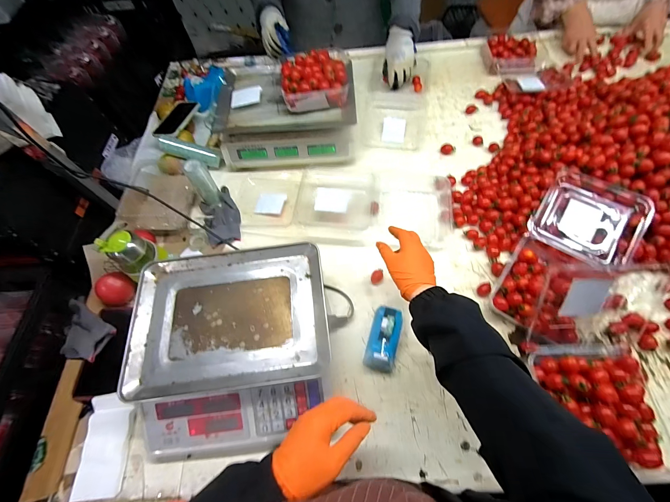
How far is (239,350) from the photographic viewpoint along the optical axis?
478 mm

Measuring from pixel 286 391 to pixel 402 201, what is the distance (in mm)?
490

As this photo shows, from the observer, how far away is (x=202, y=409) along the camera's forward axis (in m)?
0.478

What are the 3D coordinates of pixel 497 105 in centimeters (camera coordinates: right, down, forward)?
(48.4, -43.4, 86.6)

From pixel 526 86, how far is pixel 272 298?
36.82 inches

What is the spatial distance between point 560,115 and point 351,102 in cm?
55.7

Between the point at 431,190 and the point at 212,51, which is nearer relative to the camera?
the point at 431,190

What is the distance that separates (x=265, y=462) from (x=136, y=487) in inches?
13.26

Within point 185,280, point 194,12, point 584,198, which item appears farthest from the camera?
point 194,12

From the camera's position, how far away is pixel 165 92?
936 mm

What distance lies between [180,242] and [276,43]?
0.588m

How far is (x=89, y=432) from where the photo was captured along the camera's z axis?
1.697 ft

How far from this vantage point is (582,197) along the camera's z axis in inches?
23.83

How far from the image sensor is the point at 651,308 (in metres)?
0.564

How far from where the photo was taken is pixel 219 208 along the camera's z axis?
0.722 m

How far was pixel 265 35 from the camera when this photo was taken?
0.795 metres

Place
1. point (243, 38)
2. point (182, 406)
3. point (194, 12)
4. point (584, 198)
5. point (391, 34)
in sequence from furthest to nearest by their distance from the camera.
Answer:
point (243, 38)
point (194, 12)
point (391, 34)
point (584, 198)
point (182, 406)

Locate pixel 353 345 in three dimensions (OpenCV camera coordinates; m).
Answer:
(0.037, 0.186, 0.569)

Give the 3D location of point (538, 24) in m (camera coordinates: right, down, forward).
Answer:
(0.709, -0.790, 1.016)

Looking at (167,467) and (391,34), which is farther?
(391,34)

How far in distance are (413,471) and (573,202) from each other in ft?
1.975

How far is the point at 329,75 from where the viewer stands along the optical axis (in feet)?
2.279

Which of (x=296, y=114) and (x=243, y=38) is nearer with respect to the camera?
(x=296, y=114)
